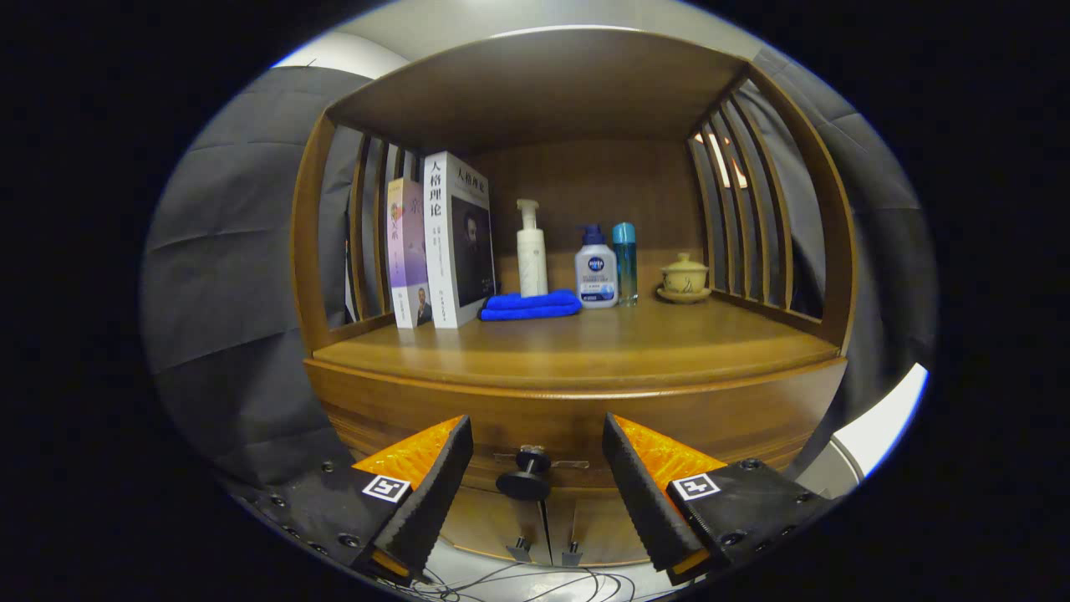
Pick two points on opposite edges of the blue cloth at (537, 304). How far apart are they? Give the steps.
Real size: about 13.0 cm
Edges: (482, 309), (579, 301)
Apparent size = sqrt((579 - 482)^2 + (309 - 301)^2) = 97 px
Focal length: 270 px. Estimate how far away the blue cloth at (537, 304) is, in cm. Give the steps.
Distance from the camera = focal length * real size / apparent size = 270 * 13.0 / 97 = 36.2 cm
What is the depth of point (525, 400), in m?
0.170
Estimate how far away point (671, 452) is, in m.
0.095
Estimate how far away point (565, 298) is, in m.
0.361
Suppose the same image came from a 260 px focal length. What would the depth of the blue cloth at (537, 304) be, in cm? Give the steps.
Distance from the camera = focal length * real size / apparent size = 260 * 13.0 / 97 = 34.8 cm
